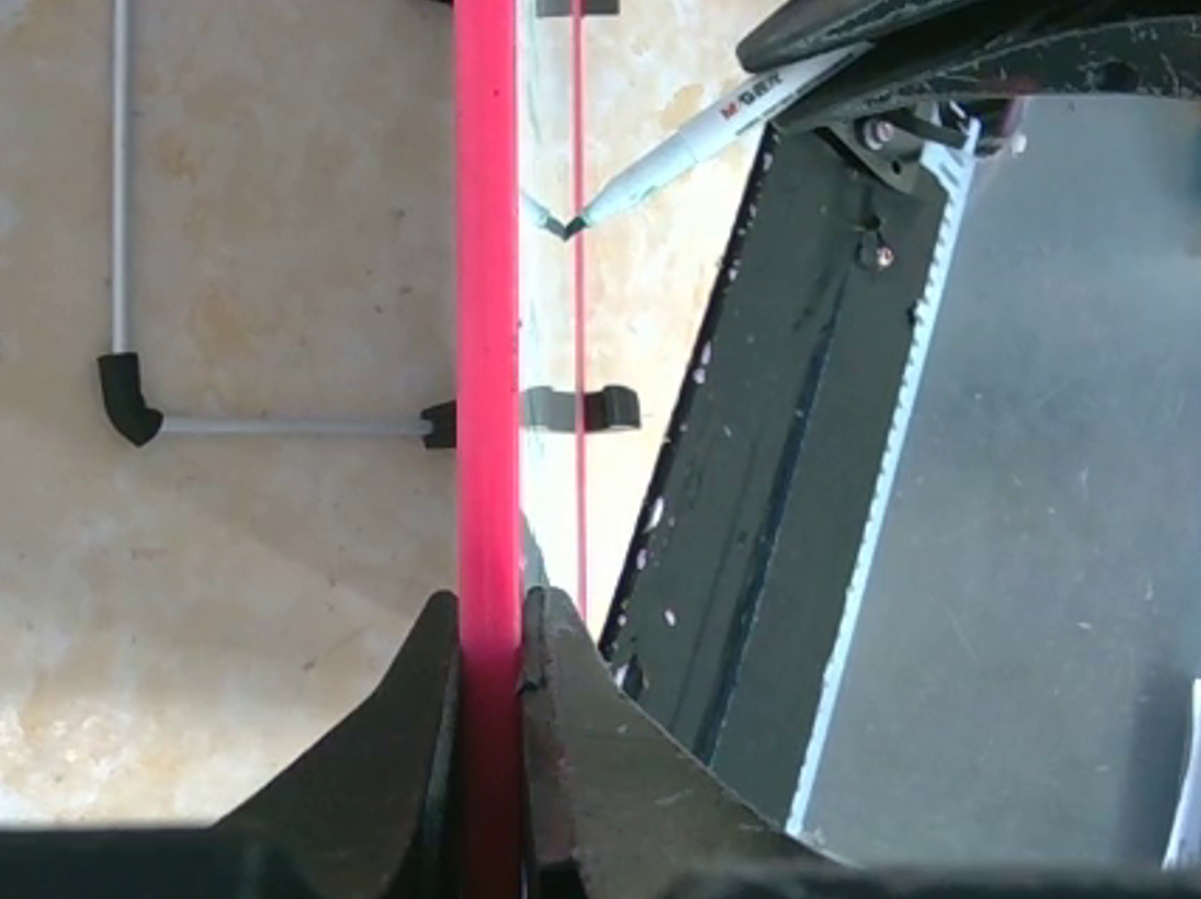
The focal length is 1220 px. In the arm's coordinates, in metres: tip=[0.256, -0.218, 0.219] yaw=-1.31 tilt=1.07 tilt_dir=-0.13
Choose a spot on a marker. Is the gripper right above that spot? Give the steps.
Marker: at (731, 116)
Spot straight below the gripper: (41, 585)
Error right in the picture ≈ 0.113 m
Error up in the picture ≈ 0.108 m
Picture right, in the arm's axes = (cos(yaw), sin(yaw)) = (cos(-1.31), sin(-1.31)) = (0.258, -0.966)
Picture up, in the arm's axes = (-sin(yaw), cos(yaw)) = (0.966, 0.258)
Move = error right · picture right + error up · picture up = 0.113 · (0.258, -0.966) + 0.108 · (0.966, 0.258) = (0.133, -0.081) m
New position = tip + move = (0.256, -0.218) + (0.133, -0.081) = (0.389, -0.299) m
Distance to move = √(0.133² + (-0.081)²) = 0.156 m
Lined up (within 0.02 m)? 0.156 ≥ 0.02, so no
